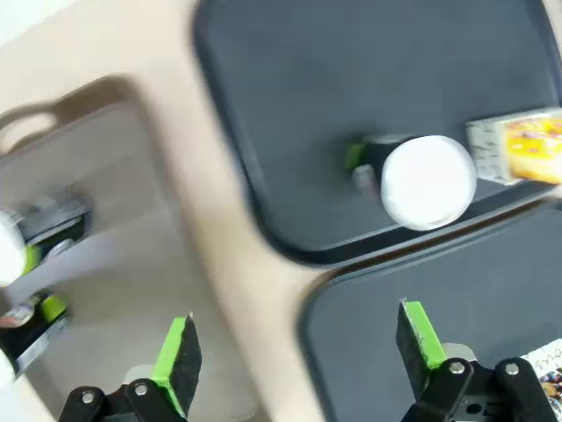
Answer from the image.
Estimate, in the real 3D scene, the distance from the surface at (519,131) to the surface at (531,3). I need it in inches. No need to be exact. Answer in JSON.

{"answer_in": 6}

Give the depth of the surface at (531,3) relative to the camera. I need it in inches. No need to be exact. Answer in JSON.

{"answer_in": 10}

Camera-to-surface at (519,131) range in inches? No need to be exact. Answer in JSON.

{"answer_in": 10}

